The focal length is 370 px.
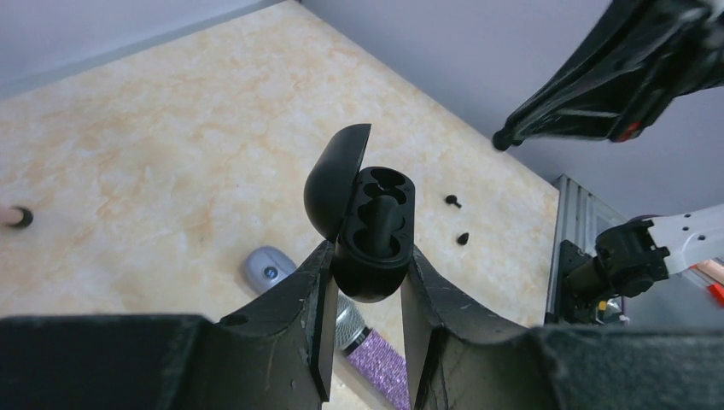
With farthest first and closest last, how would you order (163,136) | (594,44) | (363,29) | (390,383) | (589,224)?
(363,29) → (589,224) → (163,136) → (390,383) → (594,44)

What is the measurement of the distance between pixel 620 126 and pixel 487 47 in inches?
20.75

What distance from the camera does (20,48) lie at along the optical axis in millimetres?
413

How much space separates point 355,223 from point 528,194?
68.9cm

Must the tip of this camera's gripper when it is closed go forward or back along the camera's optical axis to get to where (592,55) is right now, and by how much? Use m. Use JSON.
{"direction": "forward", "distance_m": 0.110}

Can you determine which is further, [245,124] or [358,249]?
[245,124]

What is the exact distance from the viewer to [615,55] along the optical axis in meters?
0.249

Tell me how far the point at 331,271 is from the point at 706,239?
1.782 ft

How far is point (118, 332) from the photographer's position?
33mm

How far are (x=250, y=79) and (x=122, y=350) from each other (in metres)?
0.614

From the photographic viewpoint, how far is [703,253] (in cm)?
45.4

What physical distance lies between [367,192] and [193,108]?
44.9 centimetres

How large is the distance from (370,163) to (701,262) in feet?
1.506

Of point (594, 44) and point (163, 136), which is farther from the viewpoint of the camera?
point (163, 136)

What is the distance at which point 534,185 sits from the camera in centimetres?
75.3

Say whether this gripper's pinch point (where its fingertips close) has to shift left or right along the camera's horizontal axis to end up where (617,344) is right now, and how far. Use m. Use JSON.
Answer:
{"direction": "right", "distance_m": 0.022}

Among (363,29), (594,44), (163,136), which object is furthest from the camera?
(363,29)

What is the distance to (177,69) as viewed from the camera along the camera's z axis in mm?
530

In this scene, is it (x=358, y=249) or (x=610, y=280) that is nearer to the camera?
(x=358, y=249)

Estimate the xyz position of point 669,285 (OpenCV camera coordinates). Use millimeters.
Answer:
(611, 163, 738)

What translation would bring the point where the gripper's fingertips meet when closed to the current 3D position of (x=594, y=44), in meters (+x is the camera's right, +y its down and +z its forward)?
(0.161, -0.133, 0.111)

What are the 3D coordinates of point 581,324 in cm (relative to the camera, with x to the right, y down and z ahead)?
(32.6, 18.2, 55.7)

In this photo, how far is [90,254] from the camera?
0.348 metres

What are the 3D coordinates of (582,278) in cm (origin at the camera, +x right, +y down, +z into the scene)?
(33.3, 11.5, 56.8)

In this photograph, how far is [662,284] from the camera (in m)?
0.729

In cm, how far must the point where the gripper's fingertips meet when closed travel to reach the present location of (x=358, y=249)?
4.2

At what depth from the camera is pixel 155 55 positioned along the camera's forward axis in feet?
1.732
